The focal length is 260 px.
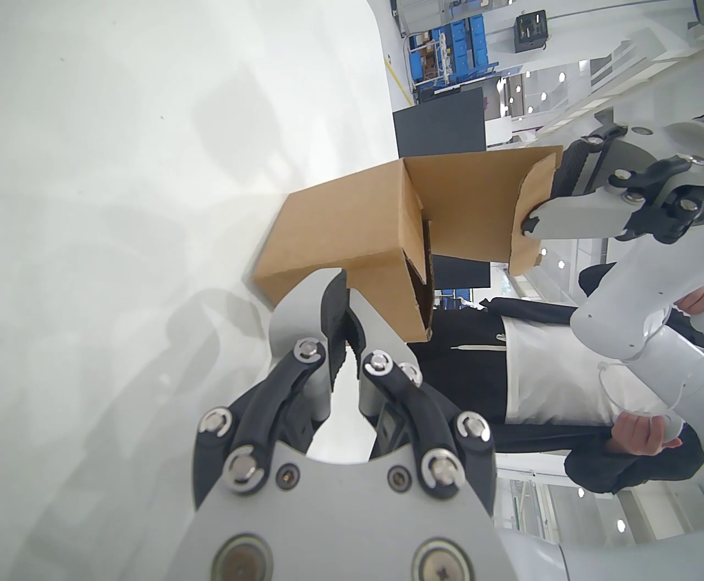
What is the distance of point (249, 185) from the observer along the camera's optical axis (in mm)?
162

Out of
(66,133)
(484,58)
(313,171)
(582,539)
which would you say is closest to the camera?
(66,133)

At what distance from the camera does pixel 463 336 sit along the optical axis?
0.721 metres

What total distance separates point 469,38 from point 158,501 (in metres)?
7.994

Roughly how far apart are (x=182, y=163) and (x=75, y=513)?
142 millimetres

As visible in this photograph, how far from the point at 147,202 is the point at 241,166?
66 millimetres

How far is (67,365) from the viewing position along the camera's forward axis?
3.11 inches

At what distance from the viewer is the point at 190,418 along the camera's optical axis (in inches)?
4.58

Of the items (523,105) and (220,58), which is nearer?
(220,58)

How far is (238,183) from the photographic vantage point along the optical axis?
0.153 meters

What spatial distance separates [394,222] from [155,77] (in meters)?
0.130

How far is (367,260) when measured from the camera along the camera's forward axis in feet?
0.450

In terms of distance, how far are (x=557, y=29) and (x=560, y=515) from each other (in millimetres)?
9677

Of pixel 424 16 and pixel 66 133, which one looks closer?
pixel 66 133

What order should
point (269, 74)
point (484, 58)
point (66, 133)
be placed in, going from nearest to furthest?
point (66, 133) < point (269, 74) < point (484, 58)

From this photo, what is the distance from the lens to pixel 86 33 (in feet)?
0.272

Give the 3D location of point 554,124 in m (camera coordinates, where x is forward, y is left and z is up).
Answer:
(6.575, -5.661, 4.532)

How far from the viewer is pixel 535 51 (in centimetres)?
528.5

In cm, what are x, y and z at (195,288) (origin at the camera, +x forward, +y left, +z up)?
(12.5, 7.1, 0.3)

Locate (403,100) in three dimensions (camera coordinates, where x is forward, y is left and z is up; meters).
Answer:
(4.420, -1.050, 3.327)

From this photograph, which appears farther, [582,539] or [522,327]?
[582,539]

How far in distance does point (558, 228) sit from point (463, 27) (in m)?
7.805

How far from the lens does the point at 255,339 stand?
0.518 ft
